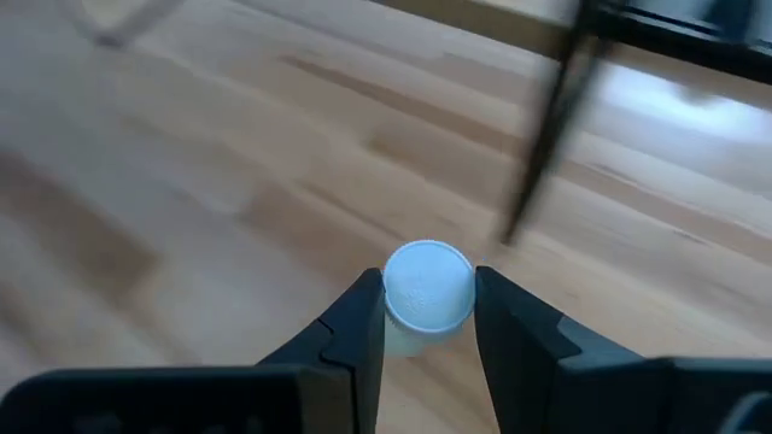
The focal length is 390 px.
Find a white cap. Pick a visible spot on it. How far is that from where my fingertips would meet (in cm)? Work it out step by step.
Where the fingertips would meet: pixel (432, 284), depth: about 10.9 cm
White cap: pixel (427, 271), depth: about 10.5 cm
Ahead = object depth - fingertip depth = 10.5 - 10.9 = -0.4 cm
Right of the fingertips: about -0.2 cm
Down from the fingertips: about -0.4 cm
Distance = sqrt(ahead^2 + right^2 + down^2) = sqrt((-0.4)^2 + (-0.2)^2 + (-0.4)^2) = 0.6 cm
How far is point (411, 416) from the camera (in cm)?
19.8
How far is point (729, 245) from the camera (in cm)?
22.5
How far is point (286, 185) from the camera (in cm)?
27.2
